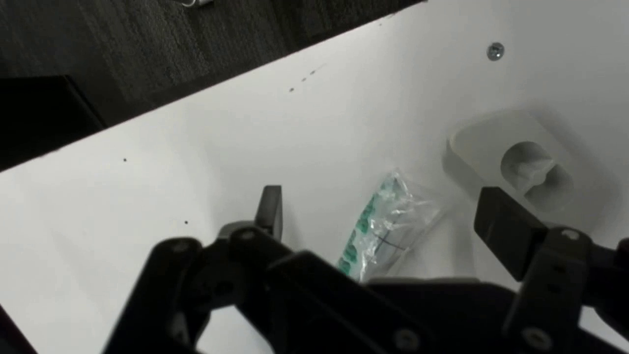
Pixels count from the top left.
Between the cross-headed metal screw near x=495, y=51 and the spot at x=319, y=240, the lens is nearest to the cross-headed metal screw near x=495, y=51.
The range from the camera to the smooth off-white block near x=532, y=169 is 171 mm.
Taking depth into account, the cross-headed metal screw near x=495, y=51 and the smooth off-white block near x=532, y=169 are 58 mm apart.
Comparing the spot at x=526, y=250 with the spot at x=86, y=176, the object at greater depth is the spot at x=86, y=176.
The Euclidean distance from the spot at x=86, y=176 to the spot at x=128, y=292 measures 69 mm.
